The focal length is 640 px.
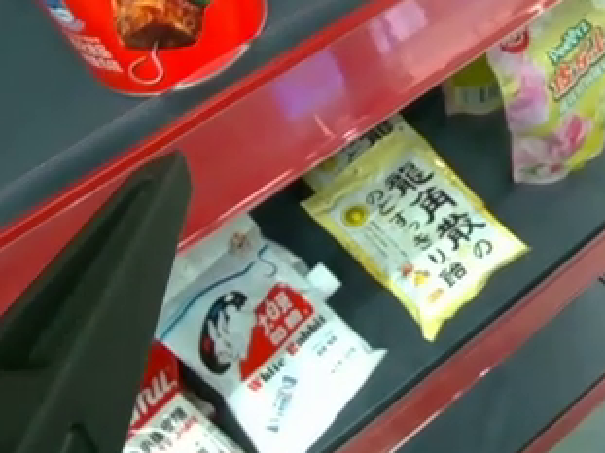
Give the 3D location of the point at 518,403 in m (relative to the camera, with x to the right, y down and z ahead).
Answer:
(0.313, 0.258, 0.904)

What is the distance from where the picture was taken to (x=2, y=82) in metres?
0.244

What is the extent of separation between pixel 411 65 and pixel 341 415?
0.398 m

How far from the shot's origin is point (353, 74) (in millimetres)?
228

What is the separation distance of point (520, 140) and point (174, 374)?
1.244 ft

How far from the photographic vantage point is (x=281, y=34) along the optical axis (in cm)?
21.9

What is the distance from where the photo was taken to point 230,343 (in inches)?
22.99

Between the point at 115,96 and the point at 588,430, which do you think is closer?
the point at 115,96

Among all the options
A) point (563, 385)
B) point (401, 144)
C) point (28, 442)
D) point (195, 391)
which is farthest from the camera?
point (563, 385)

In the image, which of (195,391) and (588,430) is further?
(588,430)

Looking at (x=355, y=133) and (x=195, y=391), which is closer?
(x=355, y=133)

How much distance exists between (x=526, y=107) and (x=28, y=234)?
0.449 m

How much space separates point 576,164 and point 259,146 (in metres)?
0.493

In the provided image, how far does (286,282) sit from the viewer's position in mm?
597

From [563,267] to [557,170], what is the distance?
0.327 ft

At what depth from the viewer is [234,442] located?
0.564 m

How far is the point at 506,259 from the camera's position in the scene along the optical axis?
590 mm

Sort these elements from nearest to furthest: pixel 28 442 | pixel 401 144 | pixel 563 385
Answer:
1. pixel 28 442
2. pixel 401 144
3. pixel 563 385

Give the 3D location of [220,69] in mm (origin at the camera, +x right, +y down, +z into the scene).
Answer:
(-26, -52, 215)

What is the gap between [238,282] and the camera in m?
0.606

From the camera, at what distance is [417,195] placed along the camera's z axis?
0.631 metres

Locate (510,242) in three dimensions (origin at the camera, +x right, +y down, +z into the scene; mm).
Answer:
(200, 16, 597)

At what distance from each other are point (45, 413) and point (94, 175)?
14.4 cm
